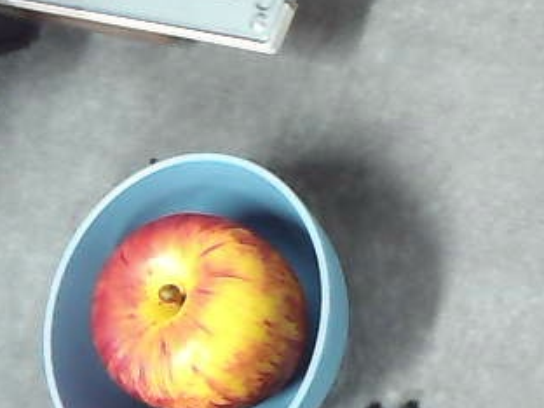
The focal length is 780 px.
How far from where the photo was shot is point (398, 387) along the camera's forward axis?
0.298 metres

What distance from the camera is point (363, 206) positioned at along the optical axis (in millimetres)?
327

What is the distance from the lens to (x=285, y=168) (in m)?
0.353

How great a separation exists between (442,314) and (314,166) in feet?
0.293

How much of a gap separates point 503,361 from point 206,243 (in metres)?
0.117

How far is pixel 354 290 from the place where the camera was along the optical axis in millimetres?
319

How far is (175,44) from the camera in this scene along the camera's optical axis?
405 mm

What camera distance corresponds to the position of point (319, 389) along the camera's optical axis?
0.270m

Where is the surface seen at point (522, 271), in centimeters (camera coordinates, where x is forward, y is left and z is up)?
(28.5, -9.4, -2.5)

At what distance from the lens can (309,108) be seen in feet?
1.164

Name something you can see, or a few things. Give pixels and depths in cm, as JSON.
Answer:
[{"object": "blue bowl", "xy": [68, 396], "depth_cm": 30.4}]

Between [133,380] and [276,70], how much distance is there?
0.521 ft

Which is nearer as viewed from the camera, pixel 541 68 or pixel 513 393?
pixel 513 393

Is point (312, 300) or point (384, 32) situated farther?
point (384, 32)

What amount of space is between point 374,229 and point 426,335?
0.166ft

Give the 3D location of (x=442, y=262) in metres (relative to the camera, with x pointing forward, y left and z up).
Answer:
(0.303, -0.066, -0.023)

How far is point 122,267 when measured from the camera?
293 mm

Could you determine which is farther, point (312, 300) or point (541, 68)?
point (312, 300)
